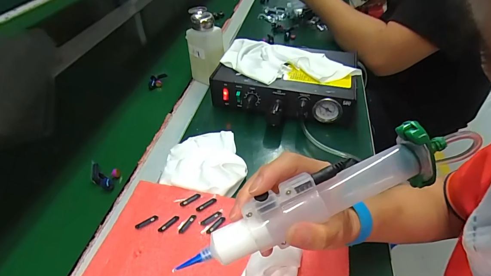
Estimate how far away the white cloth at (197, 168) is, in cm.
42.3
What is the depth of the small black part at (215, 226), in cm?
34.5
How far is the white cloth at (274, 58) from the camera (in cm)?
51.1
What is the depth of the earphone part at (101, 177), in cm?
41.2
